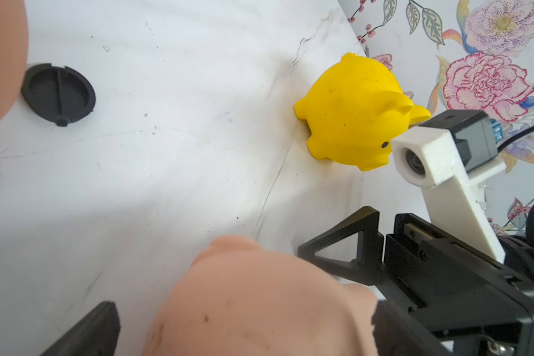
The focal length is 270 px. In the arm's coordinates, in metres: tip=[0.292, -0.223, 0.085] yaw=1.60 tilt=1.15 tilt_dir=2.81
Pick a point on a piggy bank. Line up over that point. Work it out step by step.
Piggy bank: at (355, 108)
Going straight down, the gripper lands at: (161, 326)
Error right in the image ≈ 0.138 m
Error up in the image ≈ 0.175 m
Image right, in the arm's axes = (cos(yaw), sin(yaw)) = (cos(1.60), sin(1.60)) = (-0.029, 1.000)
Image up, in the arm's axes = (-sin(yaw), cos(yaw)) = (-1.000, -0.029)
Move = error right × image right + error up × image up = 0.138 × (-0.029, 1.000) + 0.175 × (-1.000, -0.029) = (-0.179, 0.133) m
Target = tip + move = (0.292, -0.223) + (-0.179, 0.133) = (0.113, -0.090) m
Length of the move = √((-0.179)² + 0.133²) = 0.223 m
Already lined up (within 0.02 m)? 0.223 ≥ 0.02, so no
